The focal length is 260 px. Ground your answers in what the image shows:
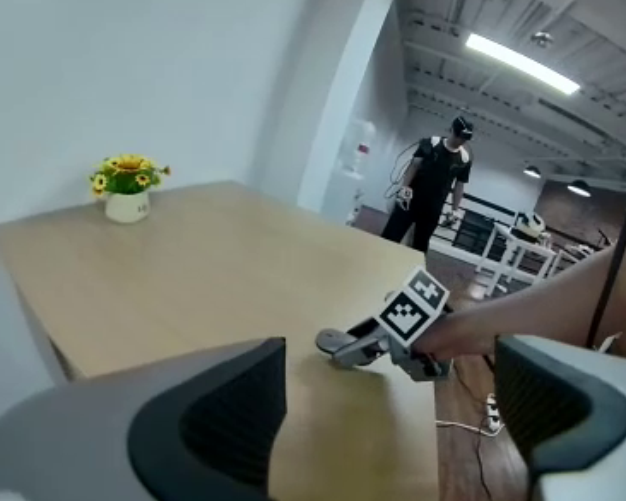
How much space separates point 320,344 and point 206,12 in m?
1.045

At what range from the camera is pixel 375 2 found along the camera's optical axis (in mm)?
1178

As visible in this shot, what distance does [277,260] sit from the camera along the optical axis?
0.735m

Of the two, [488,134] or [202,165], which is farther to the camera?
[488,134]

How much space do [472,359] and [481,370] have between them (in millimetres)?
101

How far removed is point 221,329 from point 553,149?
5.162 m

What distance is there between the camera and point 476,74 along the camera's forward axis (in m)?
2.895

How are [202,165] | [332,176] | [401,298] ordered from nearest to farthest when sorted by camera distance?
[401,298] → [202,165] → [332,176]

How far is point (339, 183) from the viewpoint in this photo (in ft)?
6.664

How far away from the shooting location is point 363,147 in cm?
201.8

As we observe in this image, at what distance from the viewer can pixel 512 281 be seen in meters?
2.979

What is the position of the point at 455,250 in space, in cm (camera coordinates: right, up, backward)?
(215.5, -3.9, -353.6)

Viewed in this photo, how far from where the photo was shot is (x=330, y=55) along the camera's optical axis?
1210 mm

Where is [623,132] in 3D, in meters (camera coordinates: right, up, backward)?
(4.347, 1.663, -1.706)

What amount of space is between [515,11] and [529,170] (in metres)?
2.731

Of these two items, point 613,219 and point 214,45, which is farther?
point 613,219

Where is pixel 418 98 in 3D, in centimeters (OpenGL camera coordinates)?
(173.6, 273.1, -382.8)

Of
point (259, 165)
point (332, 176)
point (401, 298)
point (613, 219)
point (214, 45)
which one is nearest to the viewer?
point (401, 298)

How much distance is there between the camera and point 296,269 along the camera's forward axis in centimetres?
71.6

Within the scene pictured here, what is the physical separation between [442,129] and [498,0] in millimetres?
2535

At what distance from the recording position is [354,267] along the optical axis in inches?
31.47

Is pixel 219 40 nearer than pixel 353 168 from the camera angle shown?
Yes

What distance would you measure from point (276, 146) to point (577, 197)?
16.175 ft
